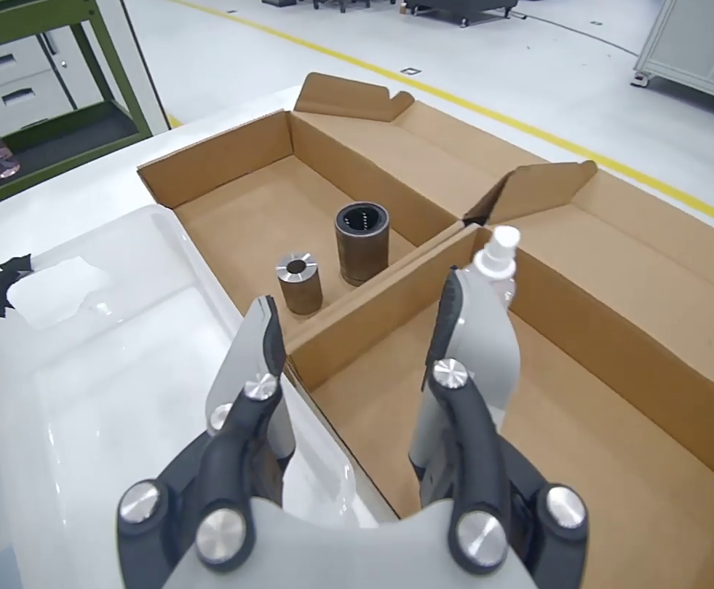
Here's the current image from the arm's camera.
Q: Estimate the distance between the camera and the spot at pixel (x=587, y=492). In mm, please.
A: 237 mm.
Q: Estimate the distance between the camera and the spot at pixel (x=43, y=384). In mm, please.
A: 318 mm.
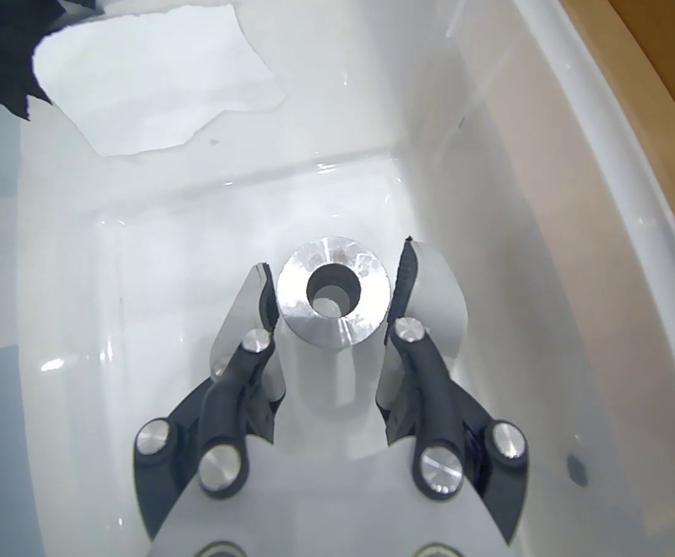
Q: Estimate the distance between the camera and the spot at pixel (x=166, y=454). In mm, please.
A: 66 mm.
Q: Estimate the distance between the camera and the spot at pixel (x=230, y=243). In mm, please.
A: 155 mm.
